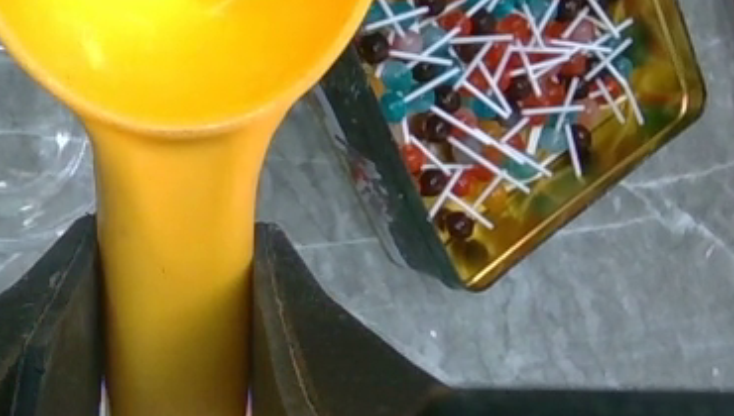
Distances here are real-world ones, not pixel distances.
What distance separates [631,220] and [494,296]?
102 millimetres

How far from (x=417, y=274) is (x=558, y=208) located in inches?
2.95

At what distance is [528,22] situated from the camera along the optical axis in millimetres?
434

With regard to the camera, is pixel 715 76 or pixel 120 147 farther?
pixel 715 76

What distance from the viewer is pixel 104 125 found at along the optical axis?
108 millimetres

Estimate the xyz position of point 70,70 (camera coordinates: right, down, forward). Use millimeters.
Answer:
(-38, -18, 105)

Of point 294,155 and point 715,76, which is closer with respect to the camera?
point 294,155

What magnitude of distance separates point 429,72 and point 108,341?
0.303 m

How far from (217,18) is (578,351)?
1.432 ft

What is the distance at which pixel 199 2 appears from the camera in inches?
4.57

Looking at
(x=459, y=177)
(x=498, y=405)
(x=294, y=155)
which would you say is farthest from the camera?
(x=459, y=177)

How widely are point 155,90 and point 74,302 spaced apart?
0.096ft

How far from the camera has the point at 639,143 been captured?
465 millimetres

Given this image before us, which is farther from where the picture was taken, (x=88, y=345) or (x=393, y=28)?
(x=393, y=28)

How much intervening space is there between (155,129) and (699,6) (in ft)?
1.585

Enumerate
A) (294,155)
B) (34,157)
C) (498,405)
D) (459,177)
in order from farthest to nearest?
(459,177) > (294,155) > (34,157) > (498,405)

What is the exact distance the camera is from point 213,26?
115 mm

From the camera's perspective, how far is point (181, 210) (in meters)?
0.115

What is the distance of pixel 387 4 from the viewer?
1.280ft

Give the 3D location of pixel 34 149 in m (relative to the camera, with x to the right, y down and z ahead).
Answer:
(-0.135, -0.023, 0.333)

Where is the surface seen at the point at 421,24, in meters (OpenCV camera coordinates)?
(0.025, -0.087, 0.412)

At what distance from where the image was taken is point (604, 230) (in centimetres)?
51.4

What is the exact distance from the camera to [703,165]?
0.549 m
